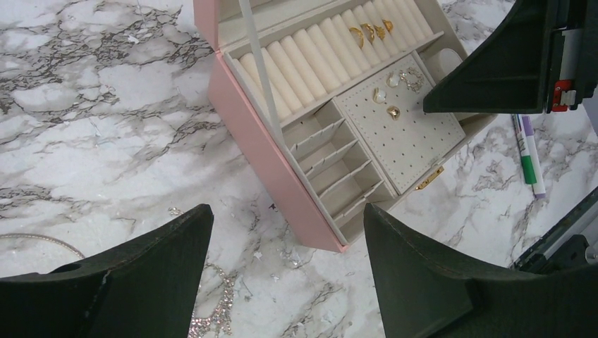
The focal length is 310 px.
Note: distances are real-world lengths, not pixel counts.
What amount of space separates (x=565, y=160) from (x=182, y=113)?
0.57 m

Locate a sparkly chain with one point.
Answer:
(227,298)

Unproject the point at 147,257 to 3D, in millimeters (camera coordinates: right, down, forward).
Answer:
(-43, 24, 85)

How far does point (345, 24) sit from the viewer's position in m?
0.27

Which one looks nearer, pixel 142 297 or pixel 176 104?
pixel 142 297

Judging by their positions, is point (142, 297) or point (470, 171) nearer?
point (142, 297)

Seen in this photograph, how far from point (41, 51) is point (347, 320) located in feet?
1.17

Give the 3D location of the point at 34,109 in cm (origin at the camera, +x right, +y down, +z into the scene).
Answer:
(-20.7, -4.9, 23.3)

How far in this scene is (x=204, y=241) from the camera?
0.14 m

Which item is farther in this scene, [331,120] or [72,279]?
[331,120]

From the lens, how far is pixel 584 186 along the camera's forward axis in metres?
0.49

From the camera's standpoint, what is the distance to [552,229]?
0.45 meters

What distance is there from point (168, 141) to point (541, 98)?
0.927ft

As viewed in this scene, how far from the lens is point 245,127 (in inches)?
9.71

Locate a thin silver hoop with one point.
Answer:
(42, 237)

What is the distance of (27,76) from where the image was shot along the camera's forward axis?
23.5 cm

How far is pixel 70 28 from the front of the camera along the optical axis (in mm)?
251

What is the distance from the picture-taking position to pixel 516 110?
0.21 metres

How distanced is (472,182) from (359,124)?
23.7 cm
